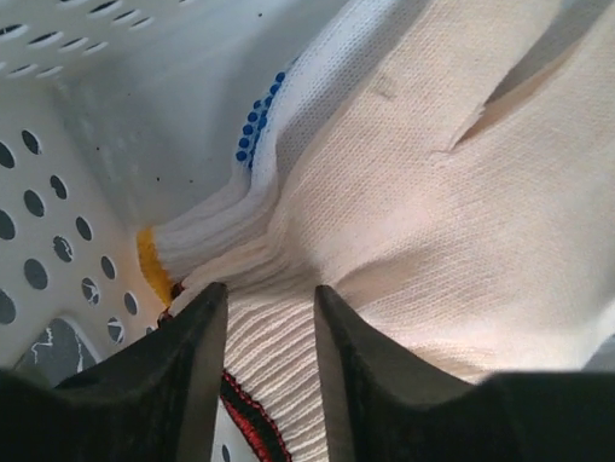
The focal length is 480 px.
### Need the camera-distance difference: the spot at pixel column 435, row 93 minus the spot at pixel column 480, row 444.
about 89 mm

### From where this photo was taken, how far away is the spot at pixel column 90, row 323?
about 130 mm

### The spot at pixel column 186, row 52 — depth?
about 148 mm

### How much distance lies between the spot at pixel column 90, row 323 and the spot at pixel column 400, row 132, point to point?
about 102 mm

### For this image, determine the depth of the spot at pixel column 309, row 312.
about 148 mm

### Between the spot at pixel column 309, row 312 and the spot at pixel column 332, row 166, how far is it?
about 46 mm

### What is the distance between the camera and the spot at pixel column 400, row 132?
about 132 mm

